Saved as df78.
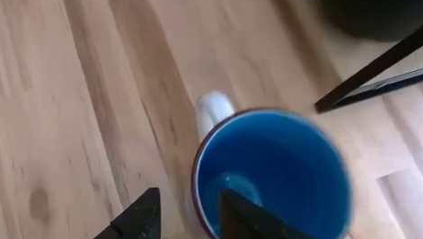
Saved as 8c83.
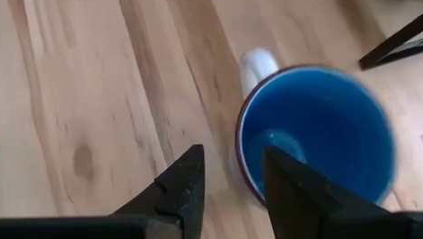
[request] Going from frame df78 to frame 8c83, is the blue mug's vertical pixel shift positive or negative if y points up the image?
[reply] positive
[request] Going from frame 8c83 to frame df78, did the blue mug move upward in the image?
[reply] no
